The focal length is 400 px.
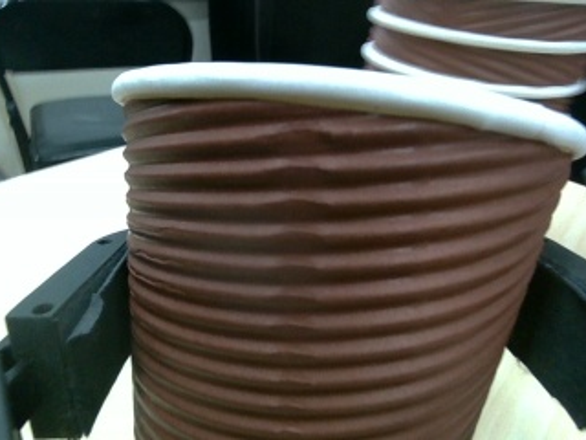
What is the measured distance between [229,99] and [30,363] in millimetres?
50

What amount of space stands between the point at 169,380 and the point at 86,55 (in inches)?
40.74

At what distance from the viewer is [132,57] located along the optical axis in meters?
0.948

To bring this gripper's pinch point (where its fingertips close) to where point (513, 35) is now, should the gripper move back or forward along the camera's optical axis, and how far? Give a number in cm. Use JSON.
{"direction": "forward", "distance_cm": 2.5}

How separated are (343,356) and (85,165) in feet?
1.523

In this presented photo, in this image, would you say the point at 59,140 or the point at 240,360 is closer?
the point at 240,360

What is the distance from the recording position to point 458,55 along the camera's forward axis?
14.5 cm

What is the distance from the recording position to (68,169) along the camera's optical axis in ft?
1.409

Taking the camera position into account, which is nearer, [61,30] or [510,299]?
[510,299]

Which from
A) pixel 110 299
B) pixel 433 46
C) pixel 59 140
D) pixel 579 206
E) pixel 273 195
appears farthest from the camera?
pixel 59 140

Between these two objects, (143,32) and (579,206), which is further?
(143,32)

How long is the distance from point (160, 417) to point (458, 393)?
1.87 inches

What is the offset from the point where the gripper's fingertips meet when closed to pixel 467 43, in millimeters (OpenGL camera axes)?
(57, 70, -28)

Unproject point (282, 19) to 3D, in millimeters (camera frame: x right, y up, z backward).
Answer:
(-33, 646, -1276)

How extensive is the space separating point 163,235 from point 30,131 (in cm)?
126.9

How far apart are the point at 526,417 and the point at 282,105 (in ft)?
0.921

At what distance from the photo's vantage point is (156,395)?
0.063 metres

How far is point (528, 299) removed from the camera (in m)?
0.079

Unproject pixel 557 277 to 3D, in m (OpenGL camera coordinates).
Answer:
(0.047, -0.010, -0.072)

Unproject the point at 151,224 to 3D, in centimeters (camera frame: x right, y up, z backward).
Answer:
(-2.1, -0.1, -5.8)

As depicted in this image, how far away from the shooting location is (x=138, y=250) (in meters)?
0.062

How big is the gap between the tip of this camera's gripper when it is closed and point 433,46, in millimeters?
91

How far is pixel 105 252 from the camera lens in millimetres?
78

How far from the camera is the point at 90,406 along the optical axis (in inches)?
2.63

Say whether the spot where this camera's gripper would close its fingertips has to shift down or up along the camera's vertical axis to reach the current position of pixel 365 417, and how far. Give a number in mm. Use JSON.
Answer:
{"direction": "down", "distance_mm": 19}

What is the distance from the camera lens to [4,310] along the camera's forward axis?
0.270 metres

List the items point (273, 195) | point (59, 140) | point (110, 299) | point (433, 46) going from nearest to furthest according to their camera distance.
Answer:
point (273, 195) → point (110, 299) → point (433, 46) → point (59, 140)
